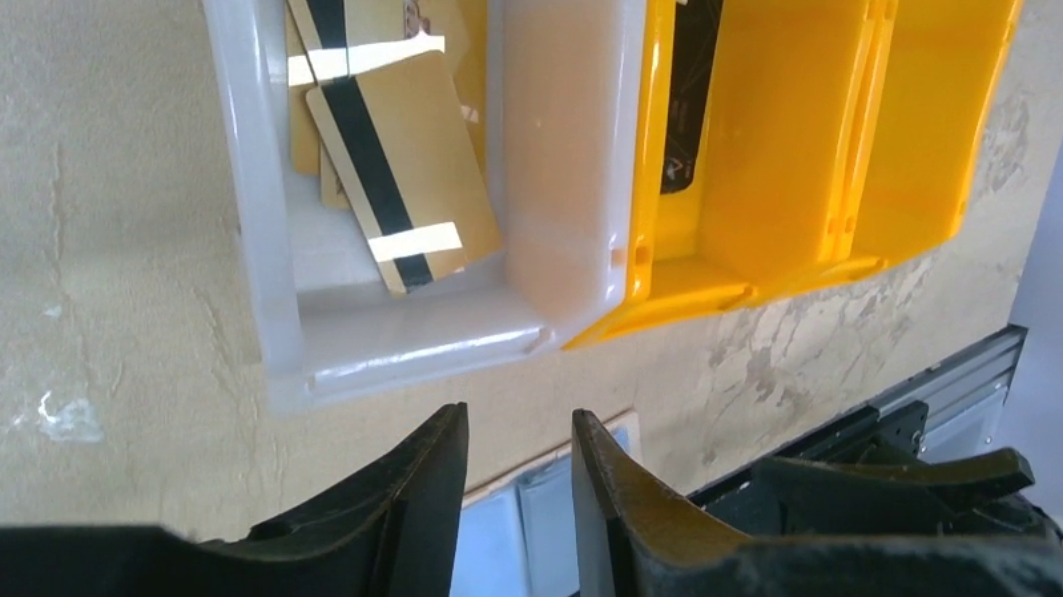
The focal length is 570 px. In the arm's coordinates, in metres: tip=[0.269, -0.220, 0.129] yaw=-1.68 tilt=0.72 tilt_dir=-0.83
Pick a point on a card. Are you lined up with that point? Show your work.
Card: pixel (385, 112)
Where the gripper would land if lowered straight down: (408, 321)
Offset right in the image ≈ 0.002 m
Offset up in the image ≈ 0.078 m
Image right, in the arm's axes = (cos(yaw), sin(yaw)) = (cos(-1.68), sin(-1.68)) = (-0.109, -0.994)
Image up, in the arm's axes = (-sin(yaw), cos(yaw)) = (0.994, -0.109)
Move = offset right × image right + offset up × image up = 0.002 × (-0.109, -0.994) + 0.078 × (0.994, -0.109) = (0.077, -0.010) m
New position = tip + move = (0.269, -0.220) + (0.077, -0.010) = (0.346, -0.230) m
Length of the move = √(0.077² + (-0.010)²) = 0.078 m
Lined up (within 0.02 m)? 0.078 ≥ 0.02, so no
